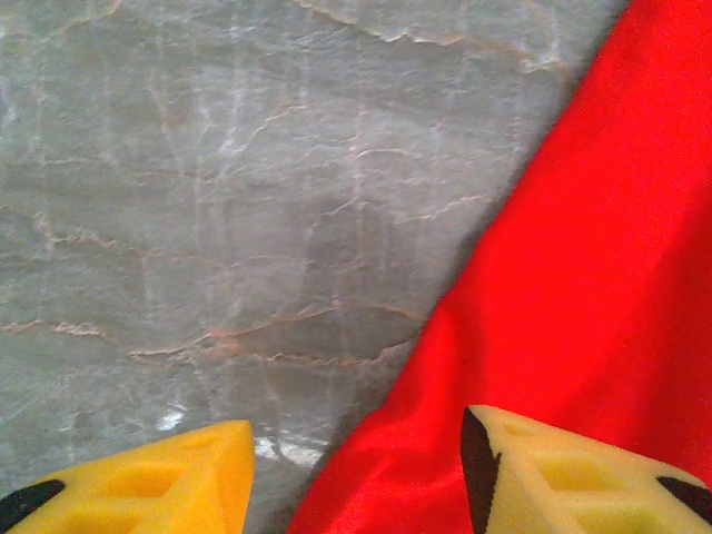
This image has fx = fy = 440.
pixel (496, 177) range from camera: 12.6 centimeters.
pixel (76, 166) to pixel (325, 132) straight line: 7.1 centimeters.
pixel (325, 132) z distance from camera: 12.4 centimeters.
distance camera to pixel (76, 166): 12.3 centimeters.
